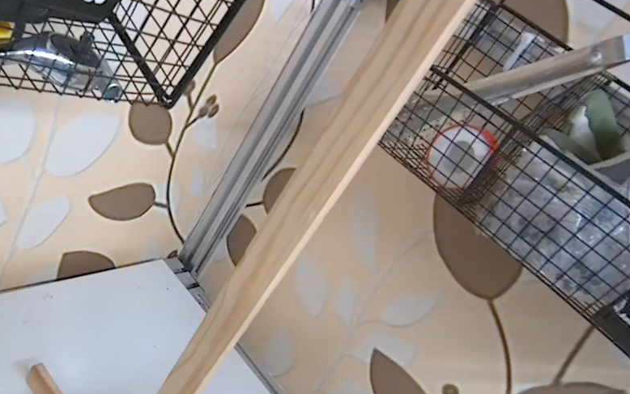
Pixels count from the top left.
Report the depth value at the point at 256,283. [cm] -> 31.8 cm
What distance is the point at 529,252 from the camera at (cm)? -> 47.7 cm
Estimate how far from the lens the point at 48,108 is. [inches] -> 18.3 in
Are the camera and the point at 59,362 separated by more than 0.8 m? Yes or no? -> No
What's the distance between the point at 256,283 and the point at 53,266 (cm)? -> 38.5 cm
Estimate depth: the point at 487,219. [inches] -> 19.6 in
